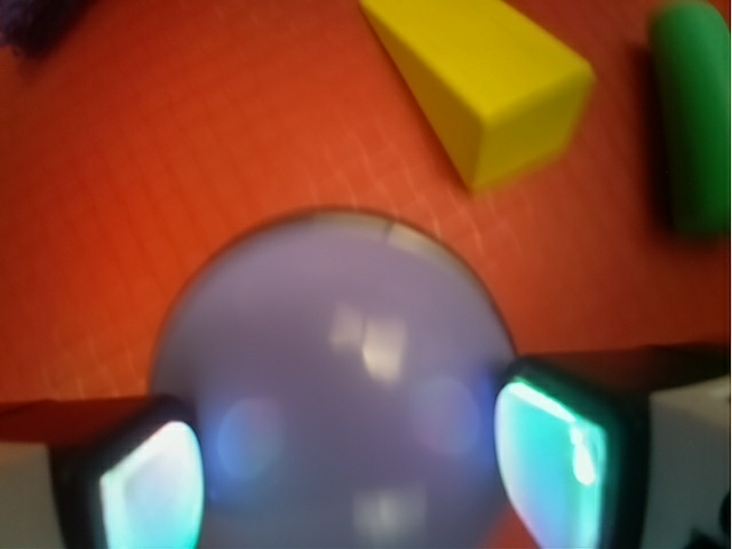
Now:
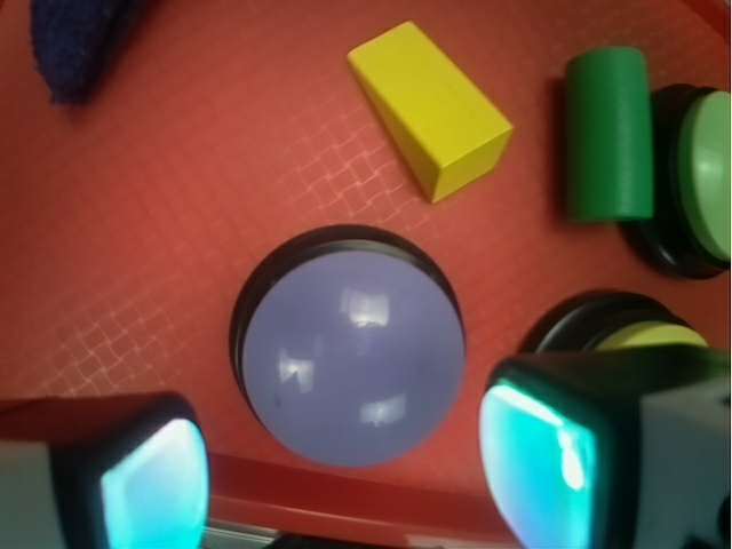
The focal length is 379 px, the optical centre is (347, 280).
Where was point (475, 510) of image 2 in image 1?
out of view
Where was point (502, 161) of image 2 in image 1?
[574, 141]
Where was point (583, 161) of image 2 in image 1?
[696, 133]
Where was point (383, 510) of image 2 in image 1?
out of view
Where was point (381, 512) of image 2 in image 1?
out of view
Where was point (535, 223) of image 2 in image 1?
[625, 231]
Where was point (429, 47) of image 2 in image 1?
out of view
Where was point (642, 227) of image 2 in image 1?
out of view
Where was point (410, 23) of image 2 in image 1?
out of view
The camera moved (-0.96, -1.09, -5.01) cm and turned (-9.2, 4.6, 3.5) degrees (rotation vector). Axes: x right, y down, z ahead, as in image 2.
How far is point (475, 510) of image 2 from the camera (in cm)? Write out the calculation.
Match in image 1: out of view, so can't triangulate
Depth ≈ 15.5 cm
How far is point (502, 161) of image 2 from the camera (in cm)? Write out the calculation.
Match in image 1: (574, 141)
Lens distortion: too large to triangulate
Depth ≈ 14.7 cm
